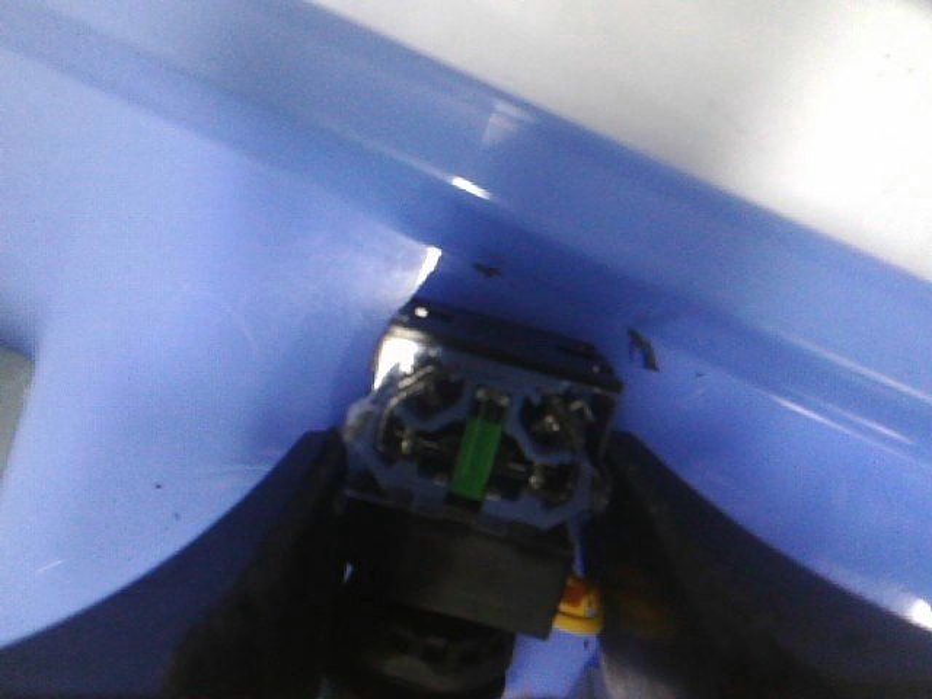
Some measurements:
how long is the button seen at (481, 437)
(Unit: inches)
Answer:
About 0.5 in.
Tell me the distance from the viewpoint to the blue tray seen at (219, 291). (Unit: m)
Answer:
About 0.131 m.
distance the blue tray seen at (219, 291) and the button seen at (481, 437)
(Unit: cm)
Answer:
About 6.0 cm.
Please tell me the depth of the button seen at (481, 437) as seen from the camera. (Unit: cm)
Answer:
About 10.2 cm.
